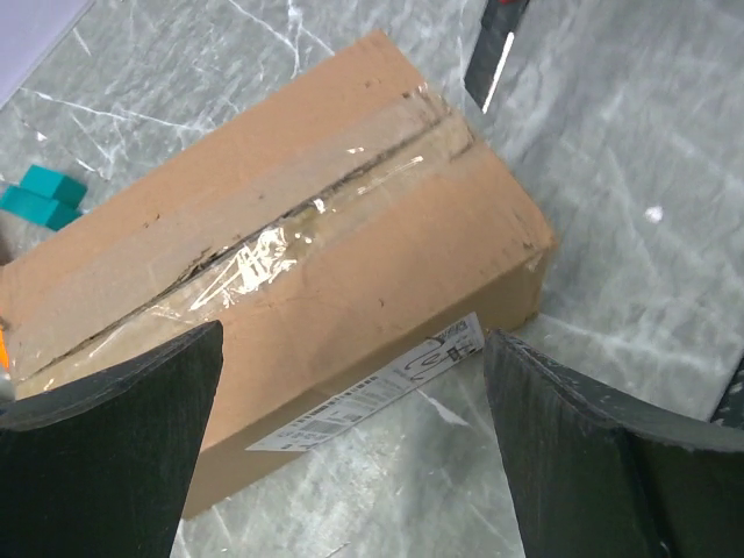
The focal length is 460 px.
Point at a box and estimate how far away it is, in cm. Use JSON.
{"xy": [344, 226], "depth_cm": 21.4}
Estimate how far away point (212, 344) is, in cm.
13.9
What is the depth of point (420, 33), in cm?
38.0
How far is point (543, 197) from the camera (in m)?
0.303
